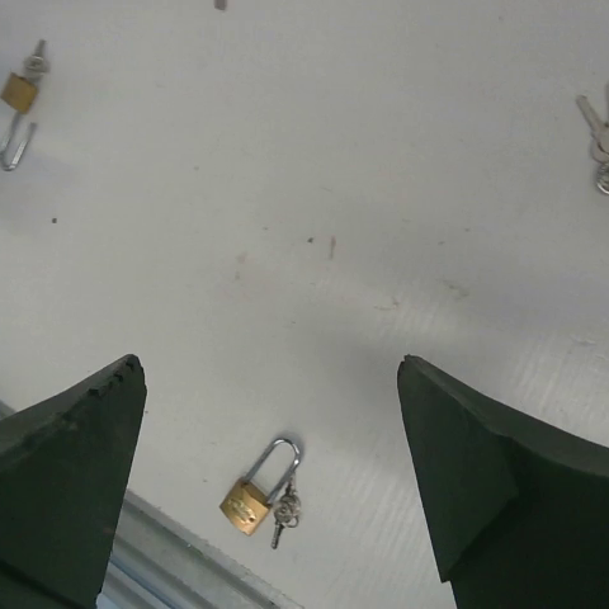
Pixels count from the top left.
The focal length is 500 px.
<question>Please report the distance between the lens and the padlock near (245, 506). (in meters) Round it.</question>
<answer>0.34 m</answer>
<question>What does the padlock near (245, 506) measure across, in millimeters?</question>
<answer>25 mm</answer>
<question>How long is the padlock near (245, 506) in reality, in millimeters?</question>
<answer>70 mm</answer>
